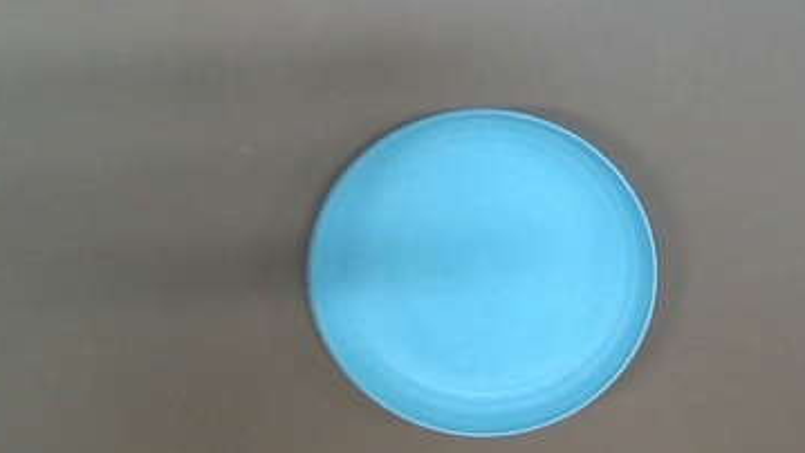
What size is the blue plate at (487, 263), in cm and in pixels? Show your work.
Physical span ≈ 20.4 cm
Edges: (310, 273), (655, 273)
Apparent span = 655 - 310 = 345 px
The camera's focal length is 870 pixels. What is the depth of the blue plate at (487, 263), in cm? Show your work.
Depth = focal length · physical span / apparent span = 870 · 20.4 / 345 = 51.4 cm
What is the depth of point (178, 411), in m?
0.55
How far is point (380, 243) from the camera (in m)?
0.51
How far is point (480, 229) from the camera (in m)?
0.51
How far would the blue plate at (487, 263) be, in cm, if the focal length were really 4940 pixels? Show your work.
Depth = focal length · physical span / apparent span = 4940 · 20.4 / 345 = 292.1 cm
